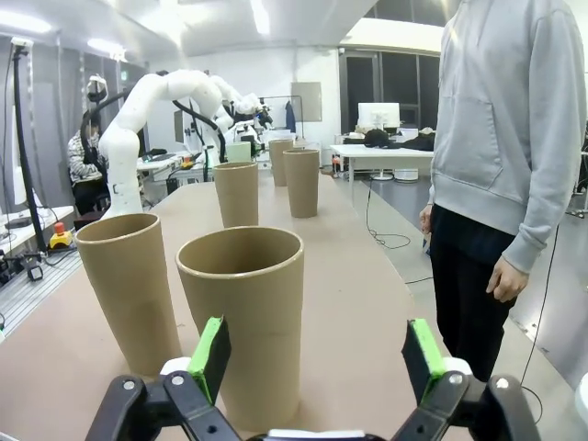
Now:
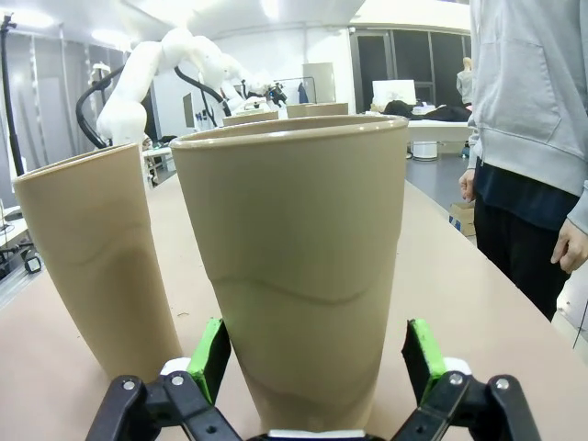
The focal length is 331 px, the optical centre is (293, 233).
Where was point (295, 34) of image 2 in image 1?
[285, 52]
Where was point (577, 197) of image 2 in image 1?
[513, 236]
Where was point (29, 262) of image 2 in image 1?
[32, 270]
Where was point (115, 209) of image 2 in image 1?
[145, 262]
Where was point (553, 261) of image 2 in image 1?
[488, 291]
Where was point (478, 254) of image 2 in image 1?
[401, 289]
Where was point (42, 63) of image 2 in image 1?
[38, 69]
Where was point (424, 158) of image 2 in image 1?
[406, 180]
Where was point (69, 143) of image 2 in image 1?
[59, 147]
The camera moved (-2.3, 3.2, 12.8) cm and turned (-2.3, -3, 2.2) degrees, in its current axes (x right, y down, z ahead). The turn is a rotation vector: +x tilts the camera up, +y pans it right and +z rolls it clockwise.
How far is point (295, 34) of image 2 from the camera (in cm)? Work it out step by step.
Match in image 1: (285, 52)
Lens distortion: too large to triangulate
Depth ≈ 536.0 cm
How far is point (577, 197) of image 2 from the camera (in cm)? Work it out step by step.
Match in image 1: (513, 236)
Lens distortion: too large to triangulate
Depth ≈ 46.2 cm
